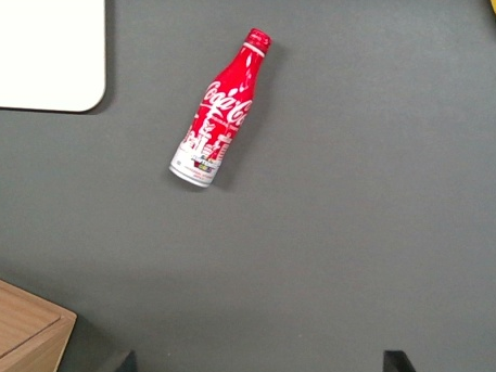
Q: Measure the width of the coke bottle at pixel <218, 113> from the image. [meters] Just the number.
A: 0.051
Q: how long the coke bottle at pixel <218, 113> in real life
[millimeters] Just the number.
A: 188
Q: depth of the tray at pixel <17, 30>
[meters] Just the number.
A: 0.503
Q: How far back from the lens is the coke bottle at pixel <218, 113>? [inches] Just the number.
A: 18.2
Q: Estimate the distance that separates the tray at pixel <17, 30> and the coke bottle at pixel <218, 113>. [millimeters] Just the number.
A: 277
